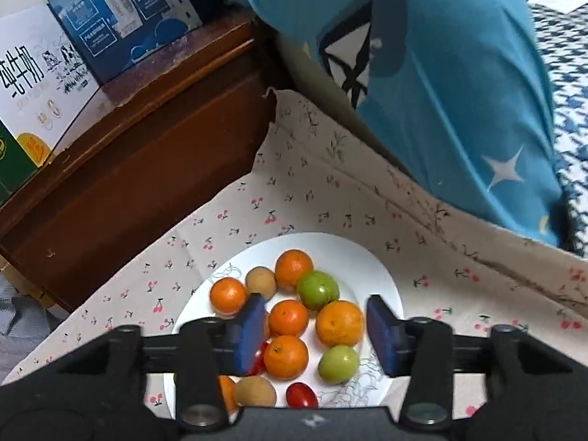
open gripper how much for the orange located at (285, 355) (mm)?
~31 mm
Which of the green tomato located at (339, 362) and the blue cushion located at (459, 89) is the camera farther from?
the green tomato
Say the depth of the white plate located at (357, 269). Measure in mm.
~296 mm
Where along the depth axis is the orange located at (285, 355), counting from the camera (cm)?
~24.9 cm
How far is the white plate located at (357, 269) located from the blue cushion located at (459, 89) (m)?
~0.173 m
